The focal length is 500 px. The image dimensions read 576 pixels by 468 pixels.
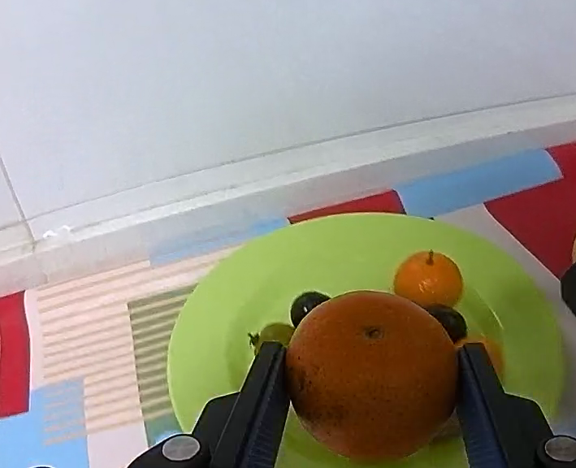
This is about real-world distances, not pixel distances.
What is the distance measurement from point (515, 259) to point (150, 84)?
275mm

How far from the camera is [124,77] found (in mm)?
296

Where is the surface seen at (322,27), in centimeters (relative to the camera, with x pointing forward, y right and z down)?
(31.4, 2.0, -13.8)

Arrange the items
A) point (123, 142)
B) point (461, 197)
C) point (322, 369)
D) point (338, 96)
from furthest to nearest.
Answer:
point (461, 197)
point (338, 96)
point (123, 142)
point (322, 369)

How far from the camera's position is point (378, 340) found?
4.02 inches

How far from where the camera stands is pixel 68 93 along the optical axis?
0.29m

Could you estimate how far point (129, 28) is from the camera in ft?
0.92

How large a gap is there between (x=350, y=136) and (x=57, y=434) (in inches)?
11.37

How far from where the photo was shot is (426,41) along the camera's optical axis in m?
0.34

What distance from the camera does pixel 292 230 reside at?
0.35m

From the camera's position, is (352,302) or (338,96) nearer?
(352,302)

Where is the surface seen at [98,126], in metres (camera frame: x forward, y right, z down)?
(0.309, -0.127, -0.069)

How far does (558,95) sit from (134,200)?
380 mm

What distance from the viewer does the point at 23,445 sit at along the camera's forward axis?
0.25 m

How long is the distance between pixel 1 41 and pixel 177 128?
0.14 metres

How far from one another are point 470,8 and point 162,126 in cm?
24.2

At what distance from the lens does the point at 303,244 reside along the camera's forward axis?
33.9cm

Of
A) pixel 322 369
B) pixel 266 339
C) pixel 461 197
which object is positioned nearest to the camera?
pixel 322 369

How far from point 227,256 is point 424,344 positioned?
25.4 cm

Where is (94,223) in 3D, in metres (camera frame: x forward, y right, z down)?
(0.344, -0.141, -0.007)

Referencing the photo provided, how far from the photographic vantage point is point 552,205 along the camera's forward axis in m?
0.36

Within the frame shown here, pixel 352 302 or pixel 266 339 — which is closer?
pixel 352 302
